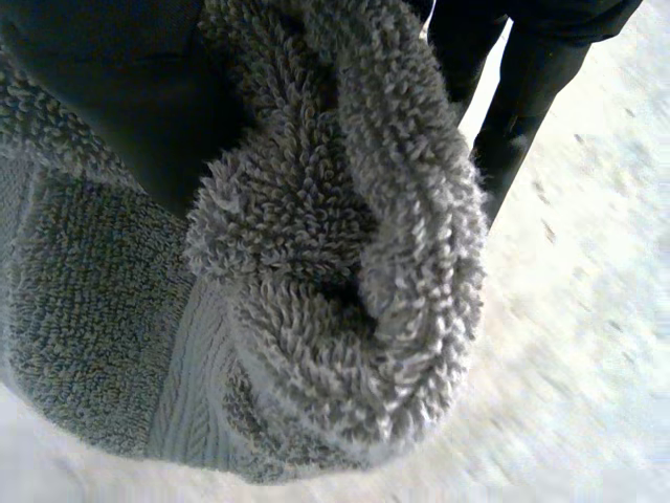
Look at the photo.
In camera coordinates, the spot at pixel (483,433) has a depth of 21.9 in.
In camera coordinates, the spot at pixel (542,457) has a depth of 22.4 in.
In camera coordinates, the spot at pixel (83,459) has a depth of 17.6 in.
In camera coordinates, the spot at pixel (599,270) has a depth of 25.4 in.
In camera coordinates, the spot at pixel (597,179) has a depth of 26.6 in.
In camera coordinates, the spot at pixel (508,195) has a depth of 24.9 in.
